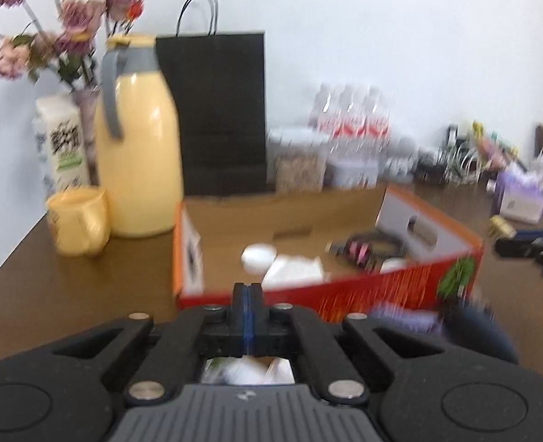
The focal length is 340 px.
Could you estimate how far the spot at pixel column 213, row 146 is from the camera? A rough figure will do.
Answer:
63cm, roughly.
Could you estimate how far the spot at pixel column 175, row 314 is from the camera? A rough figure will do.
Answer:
34cm, roughly.
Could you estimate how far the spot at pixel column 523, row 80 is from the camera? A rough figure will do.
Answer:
87cm, roughly.
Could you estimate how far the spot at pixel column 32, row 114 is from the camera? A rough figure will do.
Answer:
60cm, roughly.
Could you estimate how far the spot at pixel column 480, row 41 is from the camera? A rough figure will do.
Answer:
78cm, roughly.
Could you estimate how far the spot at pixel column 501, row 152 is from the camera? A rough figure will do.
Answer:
83cm, roughly.
